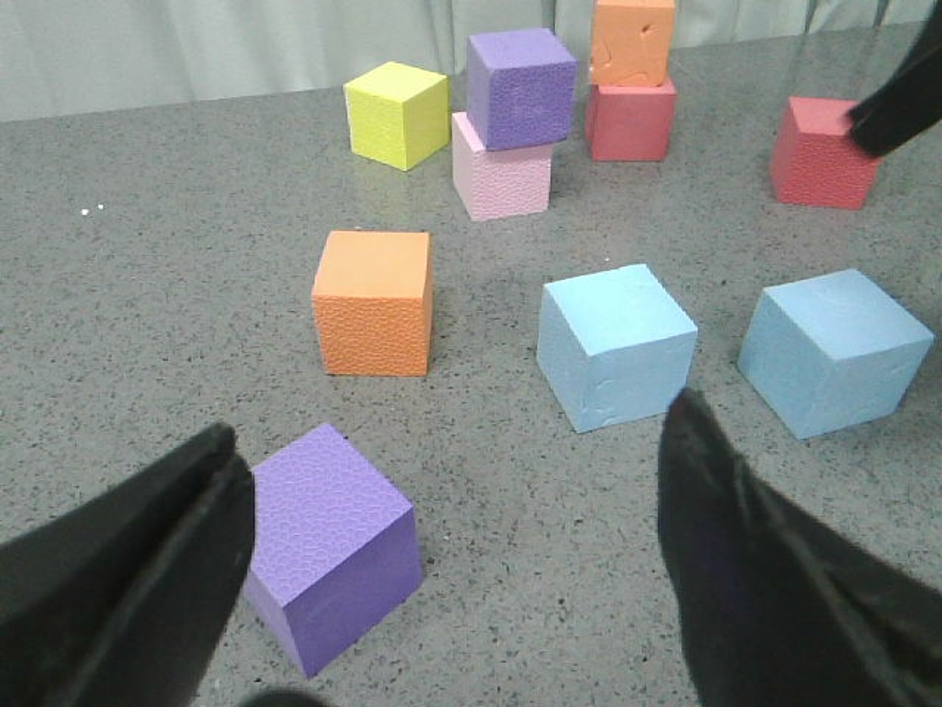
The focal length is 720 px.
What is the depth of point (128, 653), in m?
0.07
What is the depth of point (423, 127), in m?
0.59
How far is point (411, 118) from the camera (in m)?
0.57
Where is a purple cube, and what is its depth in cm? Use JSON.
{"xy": [334, 560], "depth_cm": 26.5}
